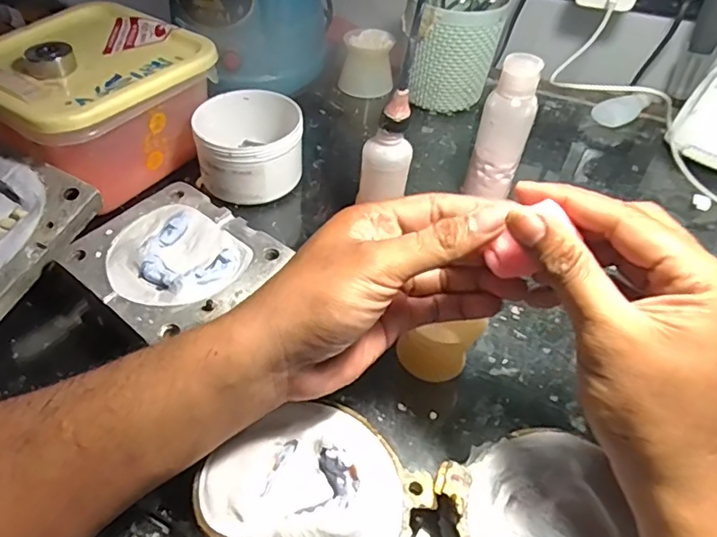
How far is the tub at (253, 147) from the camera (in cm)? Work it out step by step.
Edges: (247, 89), (247, 205)
Actual span ≈ 10.2 cm
Apparent span = 205 - 89 = 116 px
Focal length ≈ 540 px
Depth = focal length * actual span / apparent span = 540 * 10.2 / 116 = 47.5 cm
